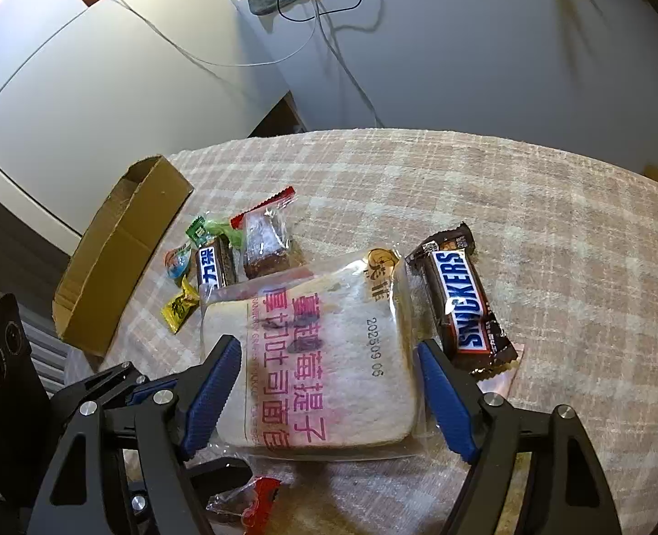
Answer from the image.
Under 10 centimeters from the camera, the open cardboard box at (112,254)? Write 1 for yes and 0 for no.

0

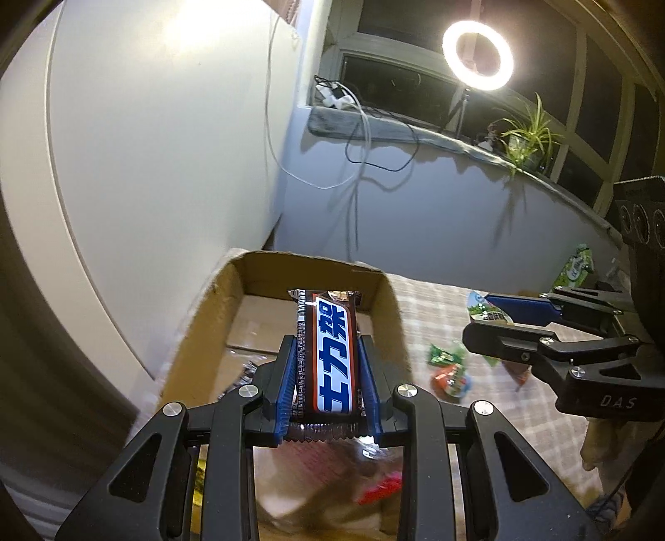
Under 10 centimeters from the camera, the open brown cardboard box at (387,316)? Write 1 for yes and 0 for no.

0

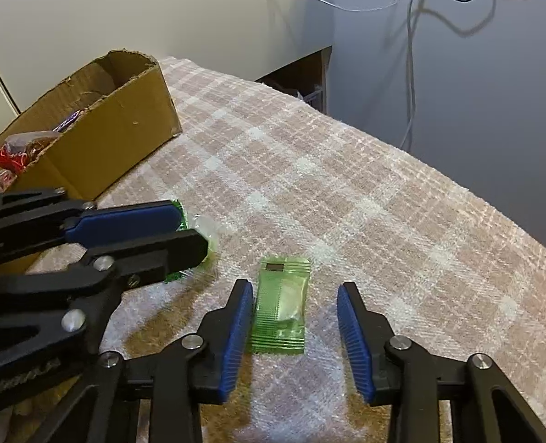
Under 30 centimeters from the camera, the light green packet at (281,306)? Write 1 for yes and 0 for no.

1

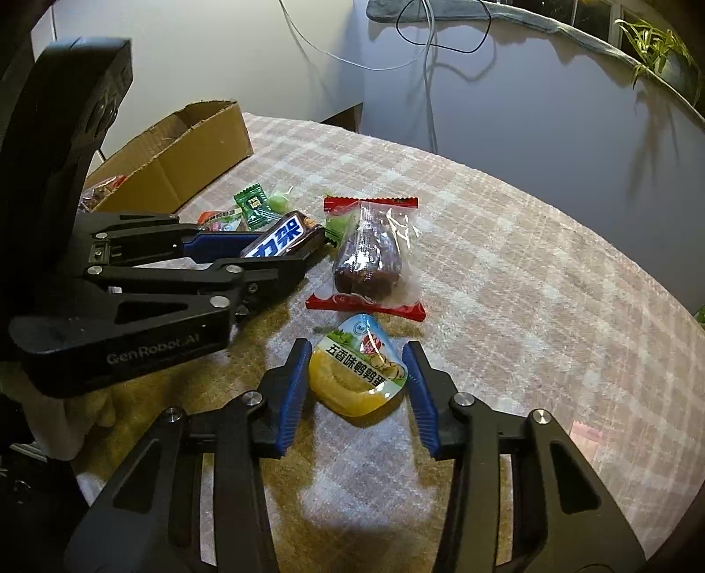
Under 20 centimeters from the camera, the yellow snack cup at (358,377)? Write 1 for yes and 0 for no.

1

